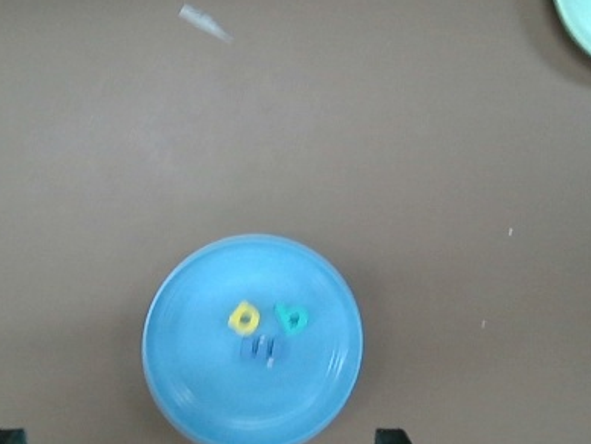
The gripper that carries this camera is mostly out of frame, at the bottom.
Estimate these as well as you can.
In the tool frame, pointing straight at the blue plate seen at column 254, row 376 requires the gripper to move down.
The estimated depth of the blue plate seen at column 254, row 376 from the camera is 547 millimetres.
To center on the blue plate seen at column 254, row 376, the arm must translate right.
